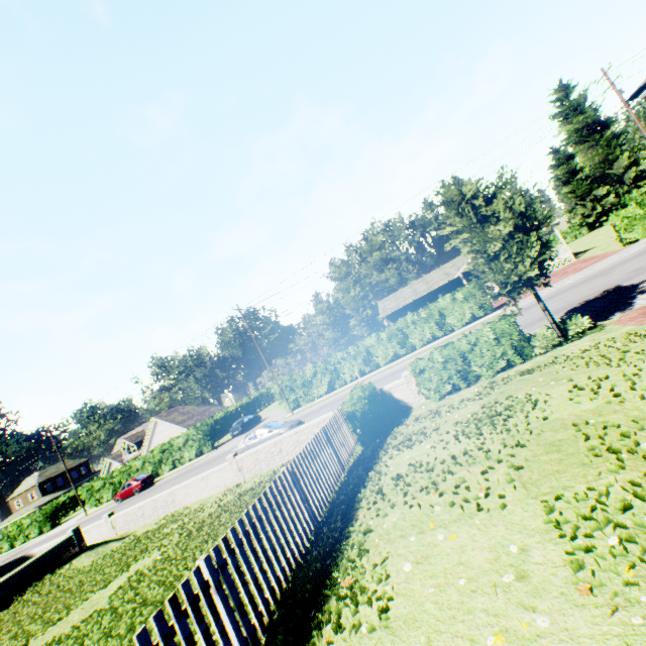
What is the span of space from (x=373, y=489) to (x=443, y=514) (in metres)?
2.21

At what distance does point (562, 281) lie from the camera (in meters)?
24.7

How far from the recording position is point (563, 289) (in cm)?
2155

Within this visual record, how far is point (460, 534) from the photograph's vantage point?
3.83 metres

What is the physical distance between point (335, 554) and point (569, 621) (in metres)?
3.05

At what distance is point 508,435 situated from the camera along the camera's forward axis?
562 centimetres

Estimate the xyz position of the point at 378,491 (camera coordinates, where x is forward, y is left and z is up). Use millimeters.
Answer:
(5898, -1005, -3069)

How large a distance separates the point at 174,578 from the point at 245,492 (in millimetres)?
6615

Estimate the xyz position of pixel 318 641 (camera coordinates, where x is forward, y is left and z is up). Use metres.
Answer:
(3.38, 0.05, -3.33)

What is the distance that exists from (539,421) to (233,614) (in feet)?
17.6

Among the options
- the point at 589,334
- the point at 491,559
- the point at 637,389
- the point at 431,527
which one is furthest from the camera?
the point at 589,334

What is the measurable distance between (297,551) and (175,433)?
2057 inches

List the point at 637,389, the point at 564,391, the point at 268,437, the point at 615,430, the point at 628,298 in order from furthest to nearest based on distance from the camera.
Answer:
the point at 268,437 > the point at 628,298 > the point at 564,391 > the point at 637,389 > the point at 615,430

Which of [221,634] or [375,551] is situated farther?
[375,551]

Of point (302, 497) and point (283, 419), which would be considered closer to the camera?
point (302, 497)

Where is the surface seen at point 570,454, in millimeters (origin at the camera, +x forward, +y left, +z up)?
(4250, -3261, -1733)

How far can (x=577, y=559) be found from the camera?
2.77 meters

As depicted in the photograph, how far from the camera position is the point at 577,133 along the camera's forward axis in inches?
2584

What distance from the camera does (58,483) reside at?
220 ft

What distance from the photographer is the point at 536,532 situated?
10.9ft

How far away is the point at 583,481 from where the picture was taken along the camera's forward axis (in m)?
3.66

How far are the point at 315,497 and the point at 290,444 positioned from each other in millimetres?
9572

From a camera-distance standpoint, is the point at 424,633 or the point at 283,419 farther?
the point at 283,419
